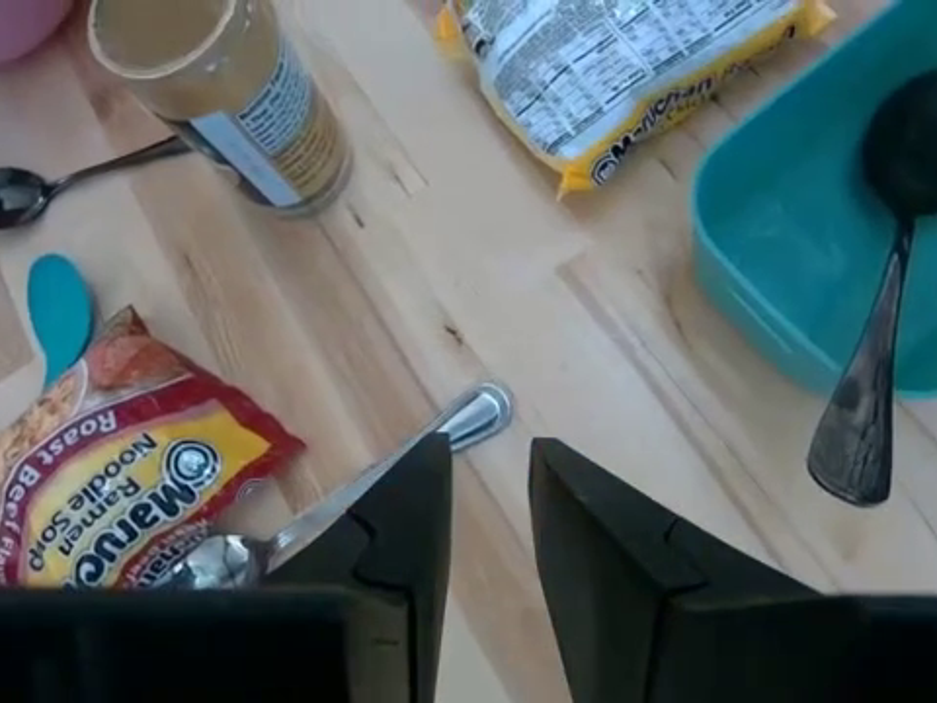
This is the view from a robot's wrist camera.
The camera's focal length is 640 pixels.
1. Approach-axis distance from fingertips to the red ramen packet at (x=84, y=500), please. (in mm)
114 millimeters.
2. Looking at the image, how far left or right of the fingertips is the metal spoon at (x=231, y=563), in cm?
Estimate: 9.5 centimeters to the left.
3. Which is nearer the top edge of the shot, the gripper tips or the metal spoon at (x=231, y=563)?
The gripper tips are nearer the top of the shot than the metal spoon at (x=231, y=563).
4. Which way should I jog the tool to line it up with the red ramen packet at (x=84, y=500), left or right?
Left, I think.
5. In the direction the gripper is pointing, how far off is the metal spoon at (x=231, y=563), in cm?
About 11.9 centimeters along the axis.
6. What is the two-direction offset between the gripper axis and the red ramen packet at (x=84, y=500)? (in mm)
You'd move 147 millimeters to the left and 84 millimeters down.
